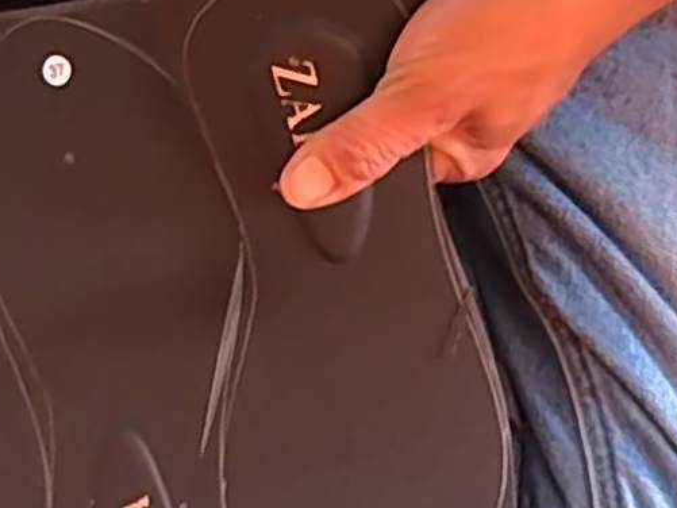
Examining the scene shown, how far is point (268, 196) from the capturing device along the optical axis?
11.55 inches

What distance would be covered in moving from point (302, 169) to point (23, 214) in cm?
11.3

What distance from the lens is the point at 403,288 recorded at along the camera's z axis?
303 millimetres

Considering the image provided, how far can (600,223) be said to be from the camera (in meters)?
0.336

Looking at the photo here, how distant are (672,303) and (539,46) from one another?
0.125 meters

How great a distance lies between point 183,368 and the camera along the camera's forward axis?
1.048 feet

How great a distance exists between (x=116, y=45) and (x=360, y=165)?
0.102m

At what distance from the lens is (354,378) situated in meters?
0.315

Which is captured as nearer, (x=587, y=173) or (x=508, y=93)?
(x=508, y=93)

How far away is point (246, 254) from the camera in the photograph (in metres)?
0.306

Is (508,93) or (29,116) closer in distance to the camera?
(508,93)

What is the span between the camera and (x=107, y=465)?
326mm

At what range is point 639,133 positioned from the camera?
0.346 metres

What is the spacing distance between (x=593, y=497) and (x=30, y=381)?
0.208 meters

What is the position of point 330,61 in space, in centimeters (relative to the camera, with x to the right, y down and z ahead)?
(-0.3, -6.0, 27.1)

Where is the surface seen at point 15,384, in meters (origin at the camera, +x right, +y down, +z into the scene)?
(-0.122, 0.049, 0.324)

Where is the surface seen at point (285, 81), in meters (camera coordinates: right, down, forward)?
(-0.017, -0.054, 0.272)

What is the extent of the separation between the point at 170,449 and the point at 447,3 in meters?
0.186

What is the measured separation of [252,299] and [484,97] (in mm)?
109

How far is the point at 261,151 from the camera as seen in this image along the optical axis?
0.285 m
